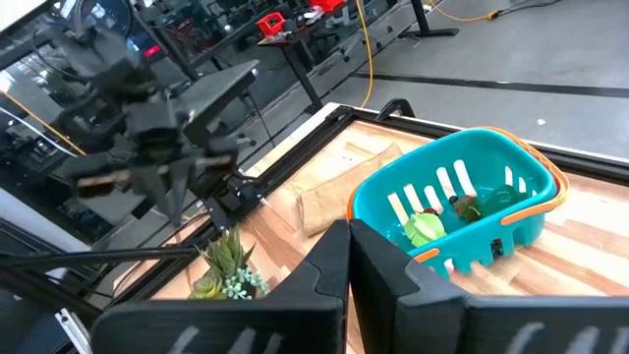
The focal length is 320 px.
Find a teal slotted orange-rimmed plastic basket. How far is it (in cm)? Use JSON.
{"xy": [477, 160], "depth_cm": 44.7}
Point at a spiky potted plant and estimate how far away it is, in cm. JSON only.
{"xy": [230, 281], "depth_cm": 49.3}
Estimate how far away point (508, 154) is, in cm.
40.6
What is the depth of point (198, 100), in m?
1.295
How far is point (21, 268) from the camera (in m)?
0.556
